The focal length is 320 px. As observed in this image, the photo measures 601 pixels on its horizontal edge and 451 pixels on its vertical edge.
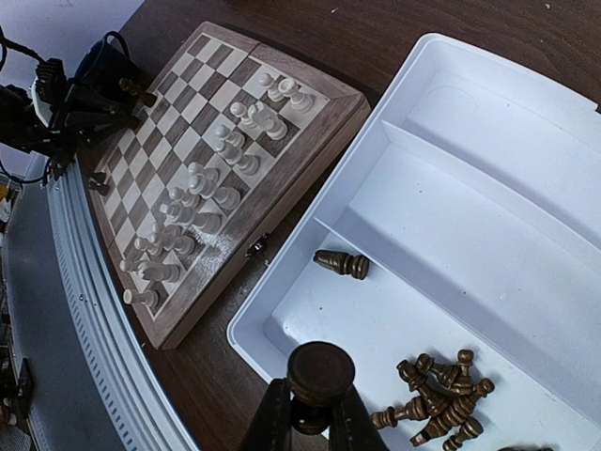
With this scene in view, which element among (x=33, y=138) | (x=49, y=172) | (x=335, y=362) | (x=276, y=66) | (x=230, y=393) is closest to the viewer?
(x=335, y=362)

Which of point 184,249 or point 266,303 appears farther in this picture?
point 184,249

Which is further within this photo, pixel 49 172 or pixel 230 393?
pixel 49 172

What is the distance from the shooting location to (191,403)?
0.849 ft

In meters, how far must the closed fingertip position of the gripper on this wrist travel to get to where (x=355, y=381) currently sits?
0.126

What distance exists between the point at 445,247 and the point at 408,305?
1.80 inches

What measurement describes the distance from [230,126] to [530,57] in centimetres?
27.3

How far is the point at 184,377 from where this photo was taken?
0.268m

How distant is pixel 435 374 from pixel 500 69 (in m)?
0.205

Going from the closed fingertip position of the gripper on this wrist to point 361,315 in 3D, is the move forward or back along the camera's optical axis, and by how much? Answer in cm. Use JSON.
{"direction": "forward", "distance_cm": 11.9}

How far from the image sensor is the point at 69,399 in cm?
35.4

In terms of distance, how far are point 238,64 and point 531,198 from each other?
11.42 inches

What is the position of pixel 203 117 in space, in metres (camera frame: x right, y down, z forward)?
(-0.102, -0.105, 0.297)

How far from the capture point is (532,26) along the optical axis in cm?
19.6

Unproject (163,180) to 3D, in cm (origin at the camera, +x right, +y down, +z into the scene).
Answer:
(-14.4, -4.3, 30.1)

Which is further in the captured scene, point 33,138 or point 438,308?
point 33,138

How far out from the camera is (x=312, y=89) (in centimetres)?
24.6

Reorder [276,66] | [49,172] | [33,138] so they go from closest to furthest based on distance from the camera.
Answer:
[276,66]
[33,138]
[49,172]

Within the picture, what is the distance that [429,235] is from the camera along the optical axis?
203 mm

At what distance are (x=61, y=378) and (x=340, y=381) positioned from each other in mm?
553

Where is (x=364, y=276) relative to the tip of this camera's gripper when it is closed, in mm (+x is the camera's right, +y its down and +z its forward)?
(38, -19, 117)

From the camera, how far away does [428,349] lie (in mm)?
186

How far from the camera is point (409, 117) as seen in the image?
22.6cm

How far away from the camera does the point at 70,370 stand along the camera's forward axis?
0.362 metres

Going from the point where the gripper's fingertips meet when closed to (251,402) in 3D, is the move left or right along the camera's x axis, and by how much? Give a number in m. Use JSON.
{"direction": "left", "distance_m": 0.047}

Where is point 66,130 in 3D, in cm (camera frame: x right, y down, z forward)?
(-28.9, -11.2, 29.8)

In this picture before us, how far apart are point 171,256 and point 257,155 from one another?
0.399ft
